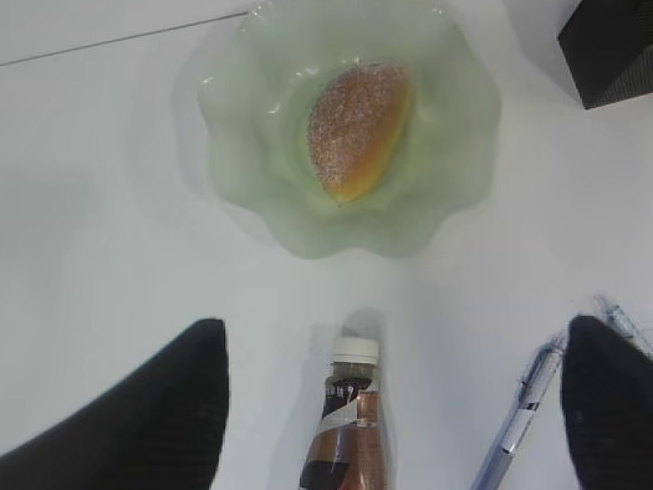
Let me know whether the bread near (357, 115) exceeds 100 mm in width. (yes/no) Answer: no
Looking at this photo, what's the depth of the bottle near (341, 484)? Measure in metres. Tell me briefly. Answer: Relative to the camera, the bottle near (341, 484) sits at a depth of 0.379 m.
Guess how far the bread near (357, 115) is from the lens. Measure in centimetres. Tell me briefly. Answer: The camera sees the bread near (357, 115) at a depth of 42.7 cm.
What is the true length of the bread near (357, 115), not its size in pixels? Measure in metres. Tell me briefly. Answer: The length of the bread near (357, 115) is about 0.103 m.
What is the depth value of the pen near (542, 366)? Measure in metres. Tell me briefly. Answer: The pen near (542, 366) appears at a camera distance of 0.454 m.
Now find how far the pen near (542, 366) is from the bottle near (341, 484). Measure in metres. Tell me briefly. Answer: Straight-line distance, the bottle near (341, 484) to the pen near (542, 366): 0.170 m.
